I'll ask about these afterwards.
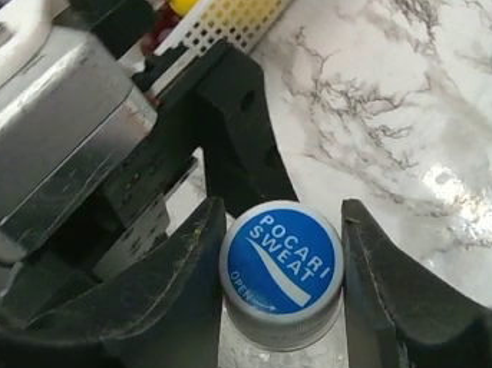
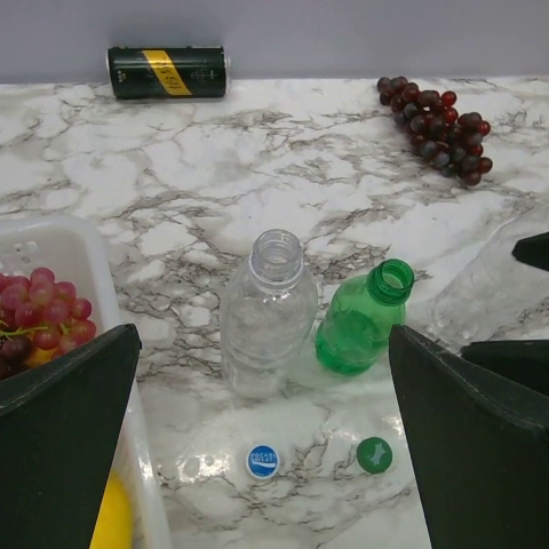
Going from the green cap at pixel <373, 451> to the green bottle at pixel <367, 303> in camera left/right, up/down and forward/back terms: 0.7 inches to the left, 5.2 inches up and 2.7 inches back.
